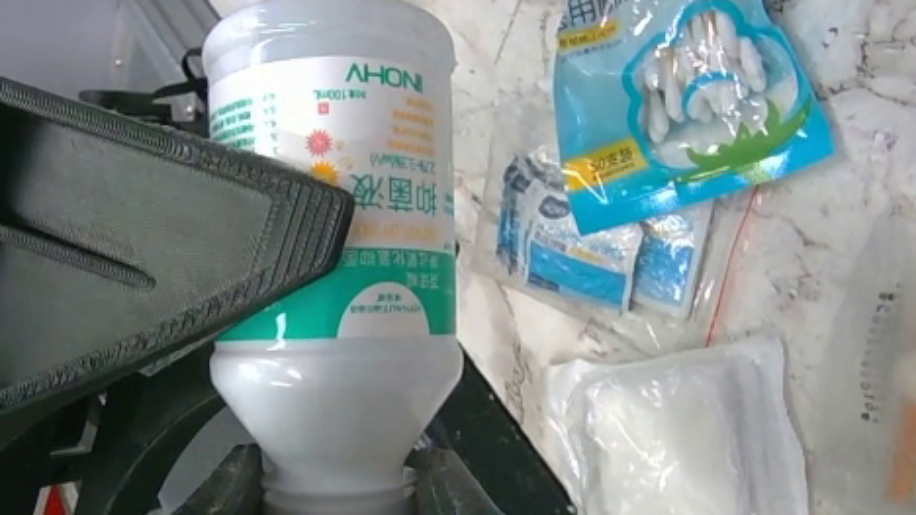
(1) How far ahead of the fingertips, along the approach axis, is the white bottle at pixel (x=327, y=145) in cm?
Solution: About 1.5 cm.
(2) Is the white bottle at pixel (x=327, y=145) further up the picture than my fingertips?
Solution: Yes.
